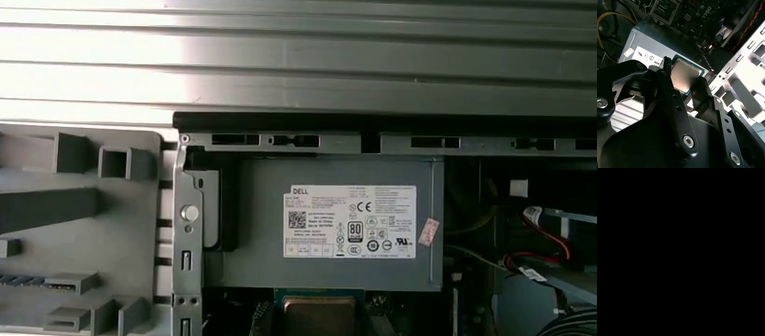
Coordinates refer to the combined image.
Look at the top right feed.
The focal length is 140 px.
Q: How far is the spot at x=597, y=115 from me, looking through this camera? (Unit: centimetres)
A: approximately 6 cm
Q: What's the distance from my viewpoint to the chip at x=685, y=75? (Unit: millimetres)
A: approximately 150 mm
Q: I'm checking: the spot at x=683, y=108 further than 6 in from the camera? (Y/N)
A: N
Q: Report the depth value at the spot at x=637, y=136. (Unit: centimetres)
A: approximately 6 cm
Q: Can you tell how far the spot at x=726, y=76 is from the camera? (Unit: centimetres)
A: approximately 21 cm
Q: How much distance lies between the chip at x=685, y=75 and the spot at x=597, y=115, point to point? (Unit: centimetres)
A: approximately 10 cm
